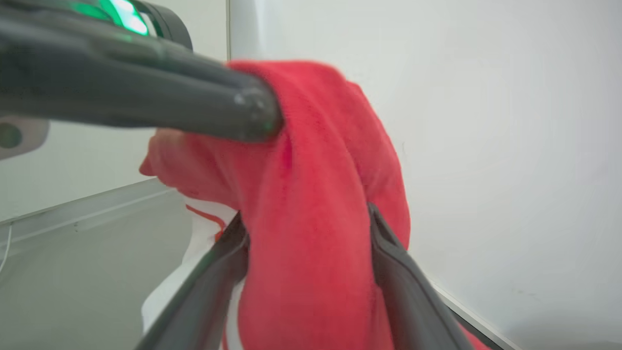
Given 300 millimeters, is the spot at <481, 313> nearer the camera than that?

No.

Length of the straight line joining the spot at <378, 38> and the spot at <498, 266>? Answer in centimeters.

Approx. 59.1 centimeters.

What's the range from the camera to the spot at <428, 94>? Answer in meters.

Approx. 0.557 meters.

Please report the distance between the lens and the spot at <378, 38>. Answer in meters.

Approx. 0.623 meters.

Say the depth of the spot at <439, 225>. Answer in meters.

Approx. 0.603 meters.

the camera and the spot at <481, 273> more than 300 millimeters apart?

Yes.

